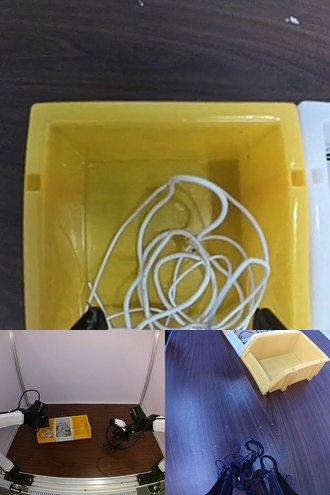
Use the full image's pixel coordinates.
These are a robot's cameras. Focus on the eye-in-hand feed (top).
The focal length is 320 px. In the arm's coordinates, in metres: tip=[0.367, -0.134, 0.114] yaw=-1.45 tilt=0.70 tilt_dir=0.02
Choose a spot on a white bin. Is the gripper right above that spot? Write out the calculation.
White bin: at (315, 253)
Where the gripper would land: (166, 286)
Offset right in the image ≈ 0.060 m
Offset up in the image ≈ 0.020 m
Image right, in the arm's axes = (cos(yaw), sin(yaw)) = (cos(-1.45), sin(-1.45)) = (0.121, -0.993)
Image up, in the arm's axes = (-sin(yaw), cos(yaw)) = (0.993, 0.121)
Move = offset right * image right + offset up * image up = 0.060 * (0.121, -0.993) + 0.020 * (0.993, 0.121) = (0.027, -0.057) m
Goal = tip + move = (0.367, -0.134) + (0.027, -0.057) = (0.394, -0.191) m
Length of the move = sqrt(0.027^2 + (-0.057)^2) = 0.063 m
Lined up (within 0.02 m)? 0.063 >= 0.02, so no
